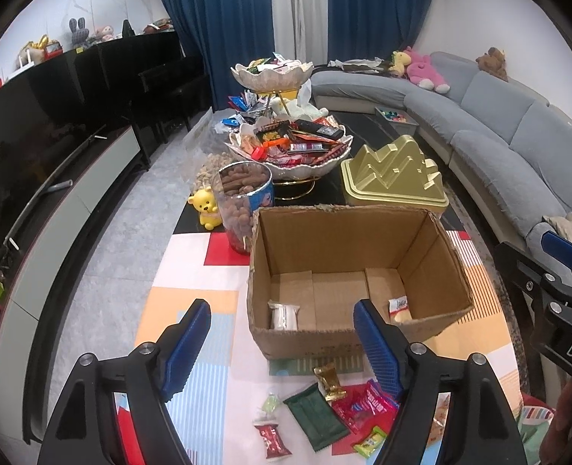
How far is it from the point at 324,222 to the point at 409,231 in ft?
0.42

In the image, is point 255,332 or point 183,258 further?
point 183,258

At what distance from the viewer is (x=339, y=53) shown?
1.88m

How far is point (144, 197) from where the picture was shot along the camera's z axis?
1264mm

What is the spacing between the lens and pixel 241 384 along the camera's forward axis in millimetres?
268

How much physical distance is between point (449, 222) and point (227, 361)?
21.80 inches

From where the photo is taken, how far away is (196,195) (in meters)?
0.43

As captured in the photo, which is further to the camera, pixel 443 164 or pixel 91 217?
pixel 443 164

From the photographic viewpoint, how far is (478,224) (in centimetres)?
97.5

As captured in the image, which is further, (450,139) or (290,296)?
(450,139)

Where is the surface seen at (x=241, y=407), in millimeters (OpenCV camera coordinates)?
(-60, 237, 245)

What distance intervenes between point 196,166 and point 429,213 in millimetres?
440

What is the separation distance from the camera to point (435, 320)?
0.18 meters

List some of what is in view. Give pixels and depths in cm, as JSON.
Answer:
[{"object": "box", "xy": [354, 271], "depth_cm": 37.5}, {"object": "table", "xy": [194, 271], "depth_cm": 40.0}]

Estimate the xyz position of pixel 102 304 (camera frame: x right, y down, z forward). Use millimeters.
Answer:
(-831, 318, 771)

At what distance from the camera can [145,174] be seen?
1.47 meters

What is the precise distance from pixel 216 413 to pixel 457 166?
145.9 centimetres

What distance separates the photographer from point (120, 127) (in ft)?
4.02
